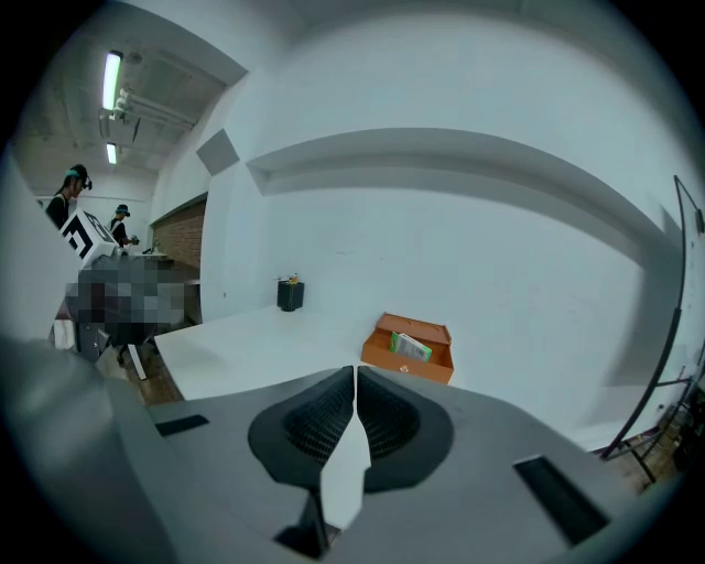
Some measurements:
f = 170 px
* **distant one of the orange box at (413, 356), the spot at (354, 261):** The spot at (354, 261).
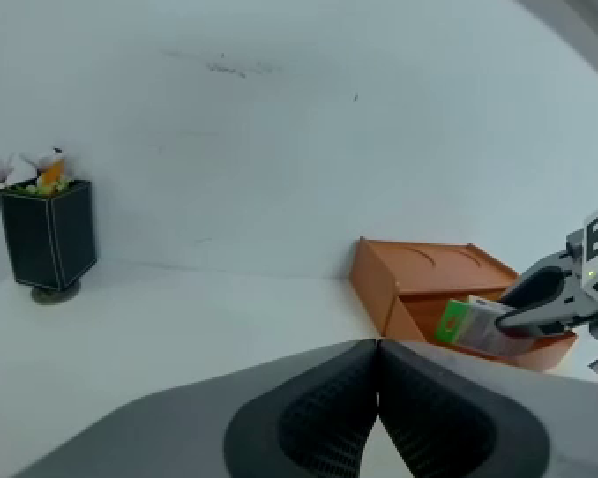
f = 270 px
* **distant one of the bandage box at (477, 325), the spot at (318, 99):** The spot at (318, 99).
